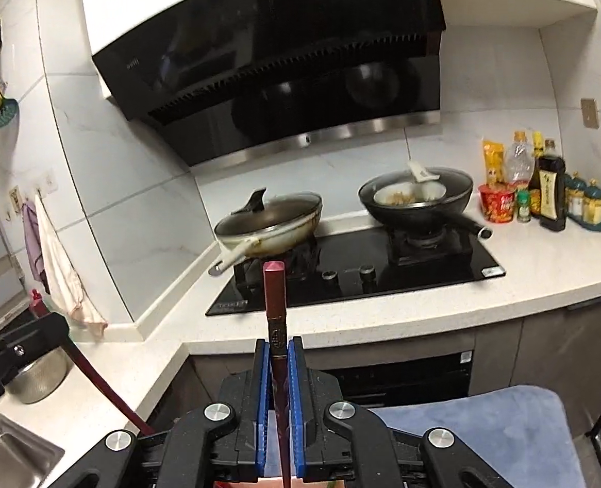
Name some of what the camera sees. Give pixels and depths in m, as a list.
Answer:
- blue cloth (483,445): 0.341 m

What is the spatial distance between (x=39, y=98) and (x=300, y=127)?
2.551 ft

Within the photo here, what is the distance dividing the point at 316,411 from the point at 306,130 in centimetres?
99.3

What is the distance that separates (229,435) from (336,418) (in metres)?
0.027

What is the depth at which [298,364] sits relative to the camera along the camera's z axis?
0.100 meters

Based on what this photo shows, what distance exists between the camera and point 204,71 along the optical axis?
71.0cm

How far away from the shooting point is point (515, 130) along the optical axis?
915 millimetres

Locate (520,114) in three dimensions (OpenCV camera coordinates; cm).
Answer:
(80.1, -48.7, 88.7)

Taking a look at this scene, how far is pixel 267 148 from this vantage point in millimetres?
1040

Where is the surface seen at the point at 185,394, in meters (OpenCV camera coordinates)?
(-0.281, 0.367, 0.685)

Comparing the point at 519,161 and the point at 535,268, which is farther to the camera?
the point at 519,161

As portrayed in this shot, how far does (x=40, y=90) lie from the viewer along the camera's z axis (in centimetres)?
52.5

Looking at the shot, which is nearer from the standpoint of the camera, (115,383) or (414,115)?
(115,383)

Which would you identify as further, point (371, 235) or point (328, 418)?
point (371, 235)

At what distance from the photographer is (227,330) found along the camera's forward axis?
0.721m

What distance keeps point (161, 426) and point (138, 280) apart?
0.404m

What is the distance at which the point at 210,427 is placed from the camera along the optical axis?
6.4cm

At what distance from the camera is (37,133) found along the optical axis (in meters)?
0.571
